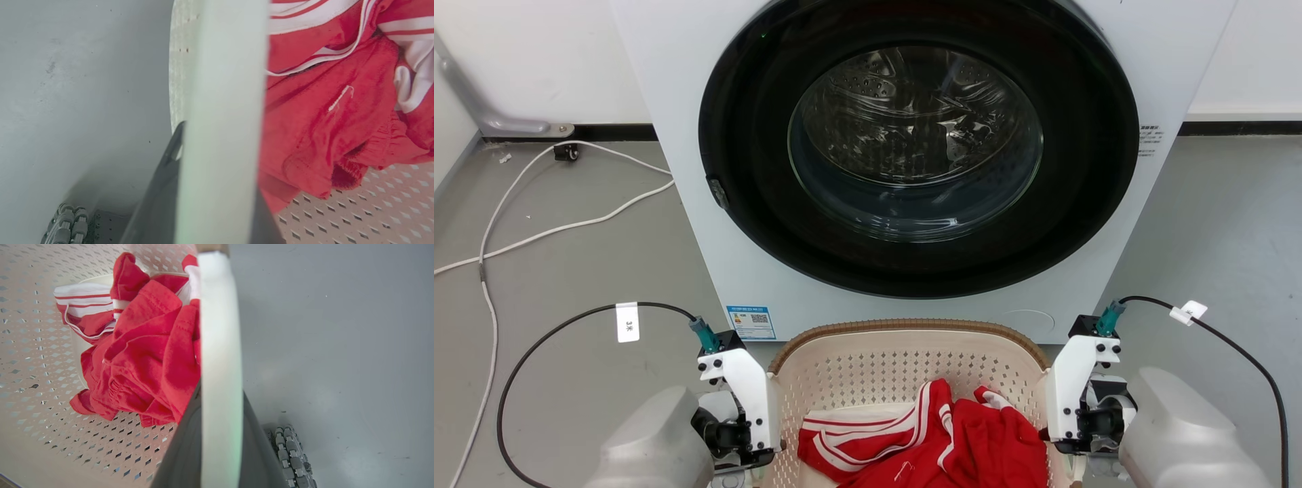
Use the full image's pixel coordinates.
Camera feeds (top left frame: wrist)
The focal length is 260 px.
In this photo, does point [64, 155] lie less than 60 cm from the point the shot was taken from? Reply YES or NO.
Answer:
YES
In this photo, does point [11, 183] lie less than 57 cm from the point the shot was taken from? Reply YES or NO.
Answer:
YES
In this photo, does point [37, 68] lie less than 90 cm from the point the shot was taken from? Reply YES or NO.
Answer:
YES
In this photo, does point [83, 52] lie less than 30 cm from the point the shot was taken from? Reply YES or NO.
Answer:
NO
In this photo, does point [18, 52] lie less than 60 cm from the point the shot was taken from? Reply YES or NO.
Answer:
YES
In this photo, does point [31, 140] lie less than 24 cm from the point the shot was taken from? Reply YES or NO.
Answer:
NO
